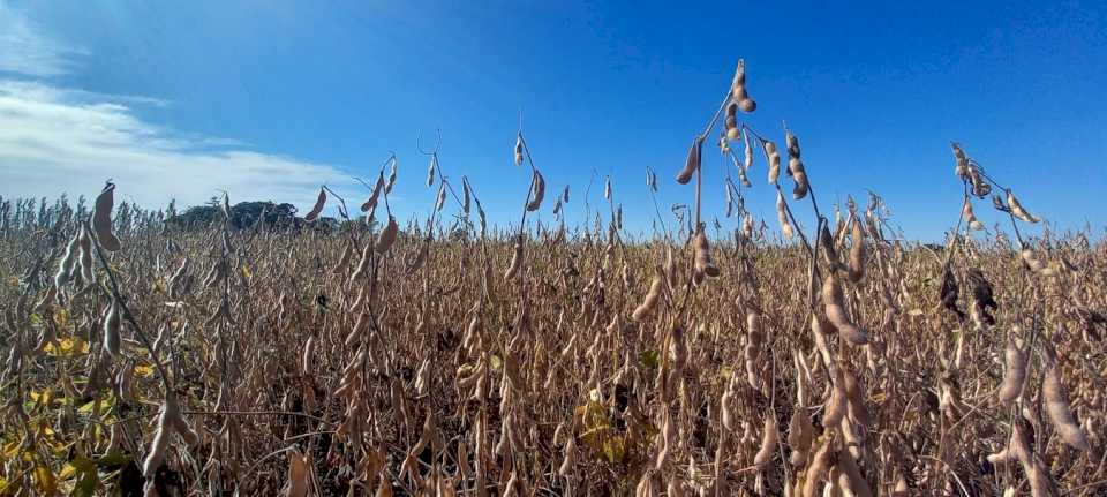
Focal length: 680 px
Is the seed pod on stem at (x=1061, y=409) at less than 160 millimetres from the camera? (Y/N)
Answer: N
